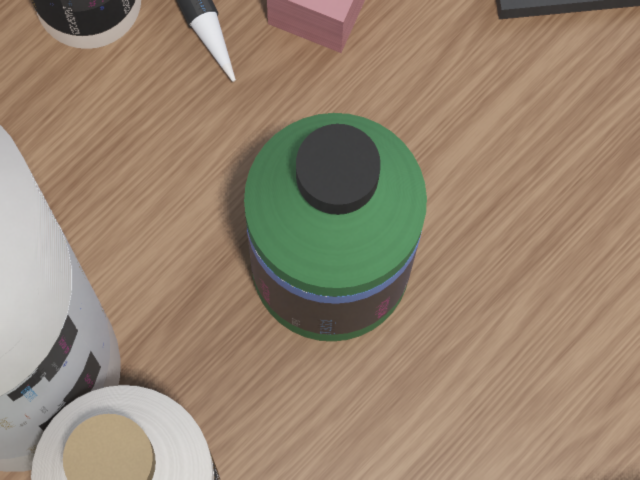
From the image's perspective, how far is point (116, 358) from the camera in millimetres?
687

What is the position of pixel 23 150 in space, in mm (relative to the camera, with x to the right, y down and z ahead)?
(-132, -40, 726)

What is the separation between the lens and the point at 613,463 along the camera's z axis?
693mm

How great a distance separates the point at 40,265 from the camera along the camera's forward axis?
0.49m

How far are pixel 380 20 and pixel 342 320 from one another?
0.16 m

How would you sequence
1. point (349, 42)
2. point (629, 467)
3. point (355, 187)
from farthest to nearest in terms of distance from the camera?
point (349, 42) > point (629, 467) > point (355, 187)

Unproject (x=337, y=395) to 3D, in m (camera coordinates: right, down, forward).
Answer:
(0.007, 0.067, 0.699)

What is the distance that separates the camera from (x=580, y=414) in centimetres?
69.8

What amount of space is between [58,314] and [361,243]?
0.12m

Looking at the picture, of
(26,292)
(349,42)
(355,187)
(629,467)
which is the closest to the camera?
(26,292)

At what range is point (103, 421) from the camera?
0.55 m

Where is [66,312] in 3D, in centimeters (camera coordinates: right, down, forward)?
(-8.5, 2.4, 54.7)

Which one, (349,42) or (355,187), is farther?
(349,42)

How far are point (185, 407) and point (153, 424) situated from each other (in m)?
0.12

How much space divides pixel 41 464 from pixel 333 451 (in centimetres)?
15.3

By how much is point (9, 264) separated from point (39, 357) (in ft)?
0.26

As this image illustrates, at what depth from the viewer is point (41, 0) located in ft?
2.29

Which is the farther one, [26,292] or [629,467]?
[629,467]

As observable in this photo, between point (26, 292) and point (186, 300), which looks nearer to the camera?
point (26, 292)

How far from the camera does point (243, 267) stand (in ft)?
2.34

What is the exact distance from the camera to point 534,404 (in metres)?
0.70

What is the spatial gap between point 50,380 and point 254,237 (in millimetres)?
96

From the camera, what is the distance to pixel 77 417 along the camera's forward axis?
0.58 meters
